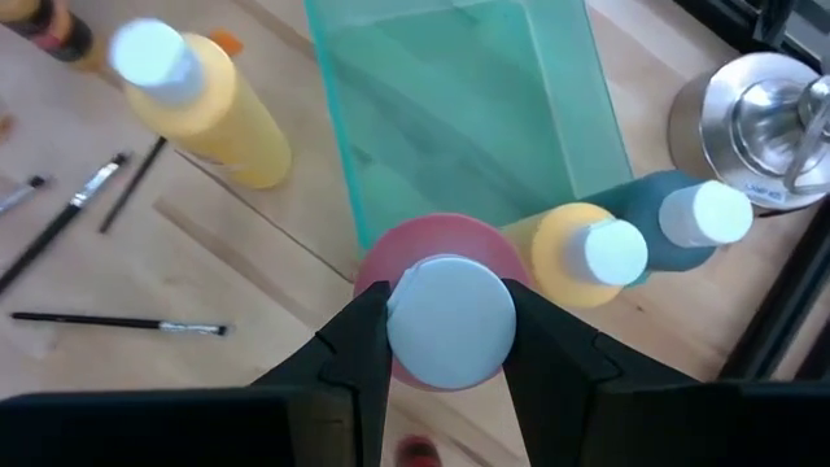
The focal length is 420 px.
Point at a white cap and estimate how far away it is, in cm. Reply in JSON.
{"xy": [450, 319], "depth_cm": 9.0}
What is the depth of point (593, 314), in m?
0.34
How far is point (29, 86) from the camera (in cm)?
31.4
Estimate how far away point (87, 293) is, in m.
0.30
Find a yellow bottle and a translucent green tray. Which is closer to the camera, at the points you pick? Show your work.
Yellow bottle: pixel (580, 251), depth ~ 17.2 cm
Translucent green tray: pixel (461, 104), depth ~ 34.2 cm
Compare the depths: 17.2 < 34.2
Closer to the camera: yellow bottle
